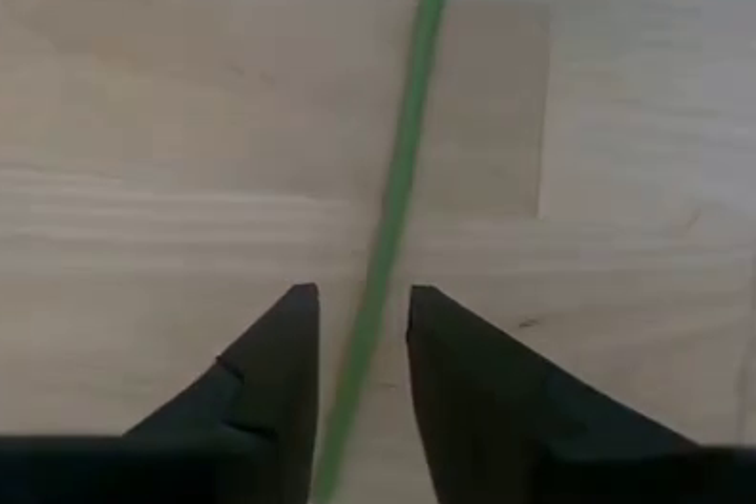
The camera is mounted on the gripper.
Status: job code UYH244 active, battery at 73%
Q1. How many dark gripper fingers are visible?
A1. Two fingers

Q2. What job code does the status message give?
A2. The job code is UYH244.

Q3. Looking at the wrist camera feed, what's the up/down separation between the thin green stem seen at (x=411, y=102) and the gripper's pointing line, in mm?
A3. 28 mm up.

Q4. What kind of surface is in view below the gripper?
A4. It is a pale, wooden-looking surface with visible grain.

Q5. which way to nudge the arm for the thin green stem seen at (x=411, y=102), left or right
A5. Right.

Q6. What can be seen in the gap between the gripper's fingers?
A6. A long, thin green piece that looks like a stem runs through the gap between the fingers.

